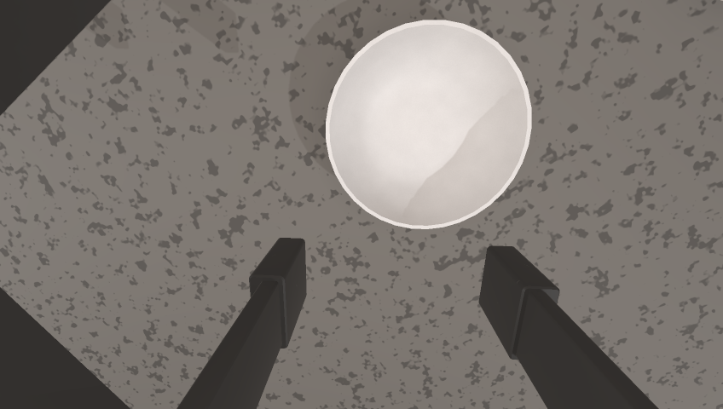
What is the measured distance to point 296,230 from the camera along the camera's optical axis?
29.5 centimetres

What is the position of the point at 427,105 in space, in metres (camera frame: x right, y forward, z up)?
(0.055, 0.252, 0.083)

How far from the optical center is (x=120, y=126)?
0.911ft

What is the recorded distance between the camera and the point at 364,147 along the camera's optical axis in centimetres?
26.0

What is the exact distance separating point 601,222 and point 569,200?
0.04 m

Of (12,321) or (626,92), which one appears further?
(12,321)

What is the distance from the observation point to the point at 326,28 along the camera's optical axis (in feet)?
0.80

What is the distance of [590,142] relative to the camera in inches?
10.08

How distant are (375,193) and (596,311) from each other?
0.25m

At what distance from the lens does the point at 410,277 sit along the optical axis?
0.30 meters

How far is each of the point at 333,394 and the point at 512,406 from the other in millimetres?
200

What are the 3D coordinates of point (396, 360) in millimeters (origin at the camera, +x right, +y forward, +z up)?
(38, 330, -170)

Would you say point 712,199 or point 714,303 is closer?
point 712,199

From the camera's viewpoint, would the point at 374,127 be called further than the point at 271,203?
No

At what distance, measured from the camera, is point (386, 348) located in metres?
0.33

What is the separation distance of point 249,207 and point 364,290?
0.14 m

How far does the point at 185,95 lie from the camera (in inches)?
10.48
